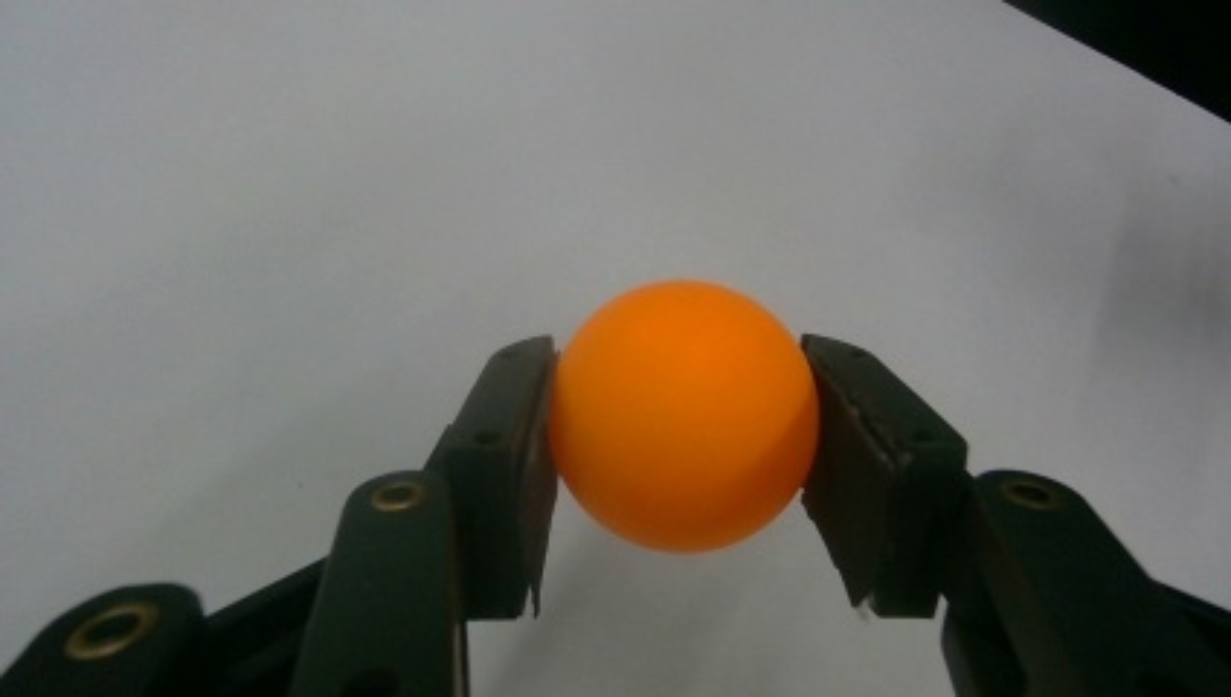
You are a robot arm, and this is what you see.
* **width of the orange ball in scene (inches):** 1.3
